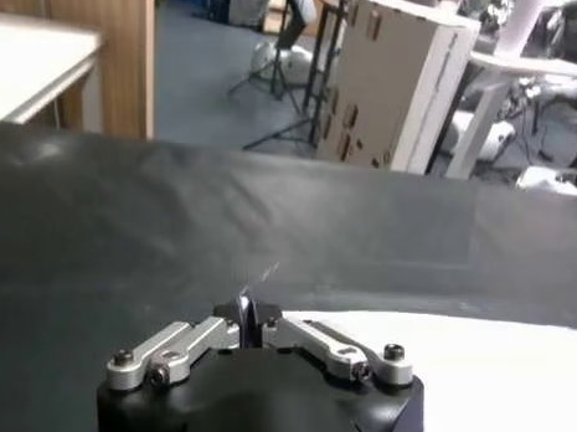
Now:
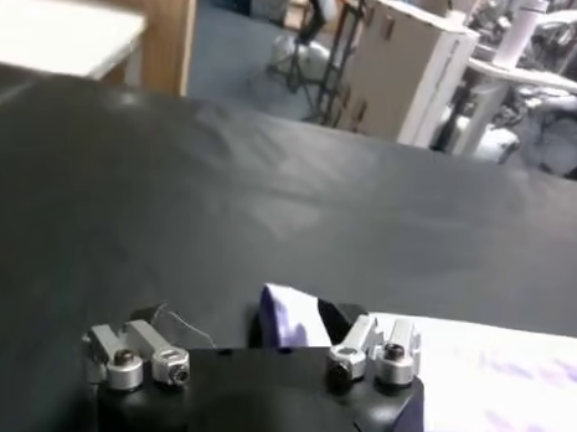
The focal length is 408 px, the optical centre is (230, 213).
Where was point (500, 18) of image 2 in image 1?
[488, 5]
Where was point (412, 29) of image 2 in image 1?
[403, 24]
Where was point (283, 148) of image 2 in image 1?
[266, 203]
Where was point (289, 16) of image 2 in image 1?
[268, 21]
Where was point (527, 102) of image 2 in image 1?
[527, 92]
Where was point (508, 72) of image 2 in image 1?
[512, 64]
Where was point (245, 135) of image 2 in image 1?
[211, 189]
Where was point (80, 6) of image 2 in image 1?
[20, 28]
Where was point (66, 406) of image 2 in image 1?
out of view
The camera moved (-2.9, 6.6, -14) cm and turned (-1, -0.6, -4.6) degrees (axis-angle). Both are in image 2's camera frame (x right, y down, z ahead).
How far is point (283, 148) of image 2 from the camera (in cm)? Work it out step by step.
Match in image 1: (266, 203)
Lens distortion: small
With the camera's turn undone = (266, 203) rotated by (1, 0.6, 4.6) degrees = (271, 199)
Disparity in y = 199 − 148 = 51 px
Pixels from centre = 199 − 213 = -14 px
Depth = (focal length × move down − pixels from centre × move ahead) ÷ disparity = (408 × 6.6 − (-14) × (-14)) ÷ 51 = (2692.8 − 196) ÷ 51 = 2496.8 ÷ 51 = 49.0 cm
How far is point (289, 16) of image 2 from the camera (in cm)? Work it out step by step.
Match in image 1: (268, 21)
Lens distortion: small
With the camera's turn undone = (268, 21) rotated by (1, 0.6, 4.6) degrees = (288, 16)
Disparity in x = 288 − 289 = -1 px, too small to triangulate
Depth ≈ 570.5 cm
